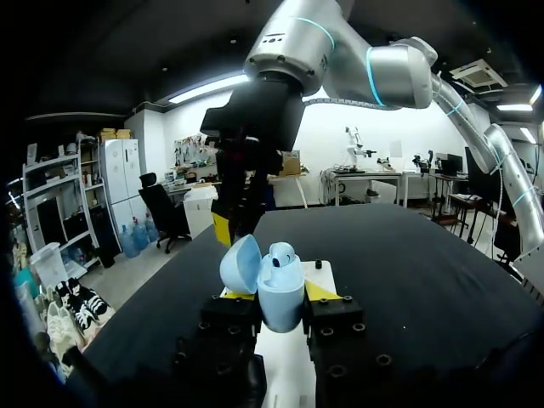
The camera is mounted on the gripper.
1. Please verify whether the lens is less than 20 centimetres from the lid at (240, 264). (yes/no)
Yes
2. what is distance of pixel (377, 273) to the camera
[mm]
250 millimetres
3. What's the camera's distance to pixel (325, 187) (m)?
2.783 metres
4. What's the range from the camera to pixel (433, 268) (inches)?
8.7 inches
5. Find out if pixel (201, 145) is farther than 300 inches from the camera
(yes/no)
No
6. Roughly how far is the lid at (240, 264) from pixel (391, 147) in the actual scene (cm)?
311.2 centimetres
